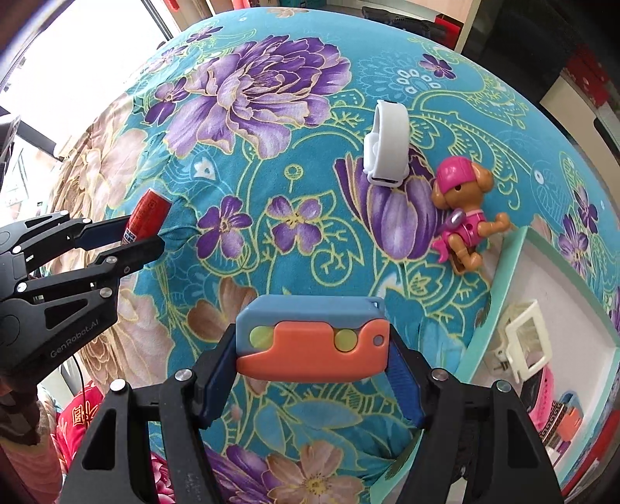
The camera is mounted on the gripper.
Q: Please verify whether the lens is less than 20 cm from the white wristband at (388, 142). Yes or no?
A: yes
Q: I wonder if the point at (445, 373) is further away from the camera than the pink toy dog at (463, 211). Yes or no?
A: no
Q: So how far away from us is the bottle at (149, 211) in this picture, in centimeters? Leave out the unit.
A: 13.4
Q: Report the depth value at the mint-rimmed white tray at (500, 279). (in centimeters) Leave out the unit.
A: 12.5
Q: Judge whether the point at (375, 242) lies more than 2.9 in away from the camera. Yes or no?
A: yes
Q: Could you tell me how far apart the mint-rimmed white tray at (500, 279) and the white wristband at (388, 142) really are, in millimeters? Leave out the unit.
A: 119
